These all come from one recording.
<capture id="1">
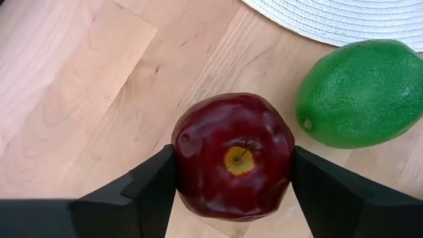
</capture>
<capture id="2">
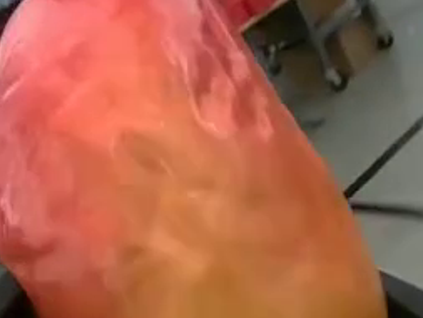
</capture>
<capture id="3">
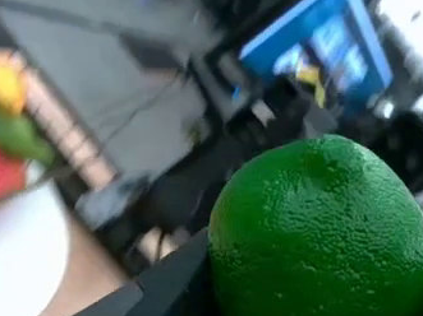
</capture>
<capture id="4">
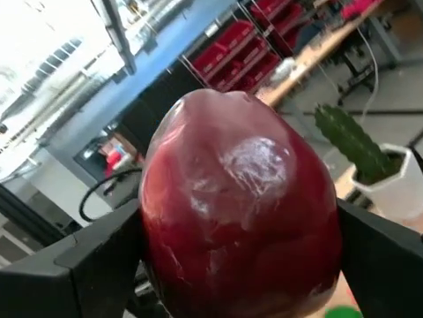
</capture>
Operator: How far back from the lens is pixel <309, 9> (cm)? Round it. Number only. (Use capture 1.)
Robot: 18
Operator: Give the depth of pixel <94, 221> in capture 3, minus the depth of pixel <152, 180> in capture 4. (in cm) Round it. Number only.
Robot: 59
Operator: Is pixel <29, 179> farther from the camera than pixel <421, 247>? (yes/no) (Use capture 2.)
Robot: no
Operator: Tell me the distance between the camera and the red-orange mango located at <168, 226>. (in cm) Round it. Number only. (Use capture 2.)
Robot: 7
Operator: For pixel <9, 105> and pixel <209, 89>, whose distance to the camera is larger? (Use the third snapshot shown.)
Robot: pixel <209, 89>
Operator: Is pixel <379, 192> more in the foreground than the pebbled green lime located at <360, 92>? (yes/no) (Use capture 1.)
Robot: yes
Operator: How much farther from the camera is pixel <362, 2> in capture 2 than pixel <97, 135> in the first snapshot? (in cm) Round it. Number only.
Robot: 361
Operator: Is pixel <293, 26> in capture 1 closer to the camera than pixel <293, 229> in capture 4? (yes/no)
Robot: no
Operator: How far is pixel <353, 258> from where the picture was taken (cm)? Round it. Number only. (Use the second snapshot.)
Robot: 8
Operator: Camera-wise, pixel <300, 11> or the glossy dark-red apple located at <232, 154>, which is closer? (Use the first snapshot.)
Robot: glossy dark-red apple located at <232, 154>
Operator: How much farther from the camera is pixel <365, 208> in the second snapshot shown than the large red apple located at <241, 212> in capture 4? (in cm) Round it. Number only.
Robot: 229
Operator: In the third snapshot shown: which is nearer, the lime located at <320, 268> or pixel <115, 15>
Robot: lime located at <320, 268>
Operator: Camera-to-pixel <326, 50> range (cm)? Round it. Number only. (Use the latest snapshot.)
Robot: 257
